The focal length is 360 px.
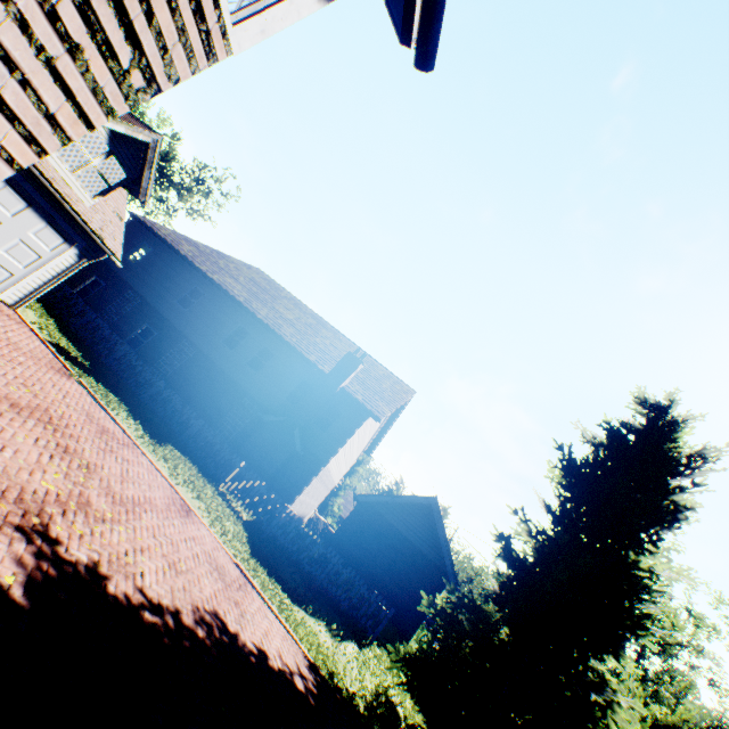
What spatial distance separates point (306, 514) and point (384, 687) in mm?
13741

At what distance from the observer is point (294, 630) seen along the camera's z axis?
9938mm

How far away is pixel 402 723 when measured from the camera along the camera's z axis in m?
11.1

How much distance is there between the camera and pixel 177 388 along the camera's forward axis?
63.4 ft

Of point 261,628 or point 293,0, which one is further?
point 261,628

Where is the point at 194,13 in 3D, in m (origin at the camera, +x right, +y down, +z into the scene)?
(-1.29, -2.65, 2.75)

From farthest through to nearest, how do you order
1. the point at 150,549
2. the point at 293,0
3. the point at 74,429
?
1. the point at 74,429
2. the point at 150,549
3. the point at 293,0

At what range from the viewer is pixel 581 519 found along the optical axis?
12.2 metres

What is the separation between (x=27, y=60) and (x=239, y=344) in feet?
61.7

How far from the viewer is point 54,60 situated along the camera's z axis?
2332mm

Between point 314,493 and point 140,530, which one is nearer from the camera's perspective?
point 140,530

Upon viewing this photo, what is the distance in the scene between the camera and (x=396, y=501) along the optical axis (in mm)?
16906

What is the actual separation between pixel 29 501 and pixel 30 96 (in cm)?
509

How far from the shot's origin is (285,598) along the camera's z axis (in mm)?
11297

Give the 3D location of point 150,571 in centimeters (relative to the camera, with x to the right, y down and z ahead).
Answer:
(-358, 347, 612)

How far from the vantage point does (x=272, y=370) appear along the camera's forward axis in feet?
65.2

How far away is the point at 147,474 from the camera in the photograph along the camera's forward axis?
9.57 meters

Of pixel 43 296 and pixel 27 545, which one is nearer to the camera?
pixel 27 545

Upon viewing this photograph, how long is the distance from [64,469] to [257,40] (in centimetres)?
712

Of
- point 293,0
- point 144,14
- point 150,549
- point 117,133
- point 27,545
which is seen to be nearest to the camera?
point 144,14

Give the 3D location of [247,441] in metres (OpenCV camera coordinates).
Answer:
(-5.68, 3.74, 17.73)

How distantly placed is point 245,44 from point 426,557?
710 inches

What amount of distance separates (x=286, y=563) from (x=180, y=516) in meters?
5.98
